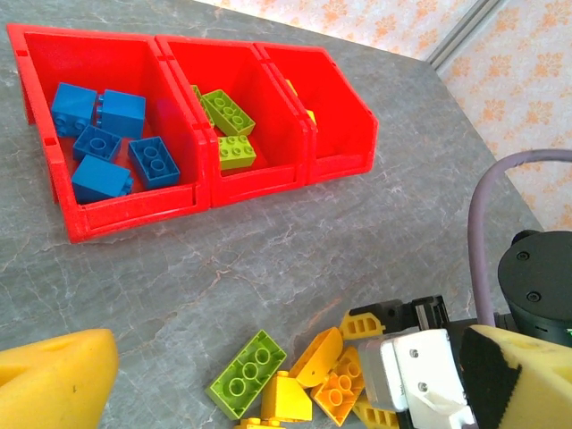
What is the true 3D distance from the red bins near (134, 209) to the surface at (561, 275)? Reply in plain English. The surface at (561, 275) lies at a distance from the red bins near (134, 209) of about 0.292 m.
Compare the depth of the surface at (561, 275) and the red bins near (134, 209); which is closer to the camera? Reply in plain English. Between the surface at (561, 275) and the red bins near (134, 209), the one more in the foreground is the surface at (561, 275).
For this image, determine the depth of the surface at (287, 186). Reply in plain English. The range from the camera to the surface at (287, 186) is 0.388 m.
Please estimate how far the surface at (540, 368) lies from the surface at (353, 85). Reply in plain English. A string stretched from the surface at (540, 368) to the surface at (353, 85) would measure 0.634 m.
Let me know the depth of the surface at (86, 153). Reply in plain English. Looking through the camera, the surface at (86, 153) is about 0.312 m away.
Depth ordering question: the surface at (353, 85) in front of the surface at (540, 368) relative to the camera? no
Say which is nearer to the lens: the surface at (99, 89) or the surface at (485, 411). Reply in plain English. Comparing the surface at (99, 89) and the surface at (485, 411), the smaller distance from the camera belongs to the surface at (485, 411).
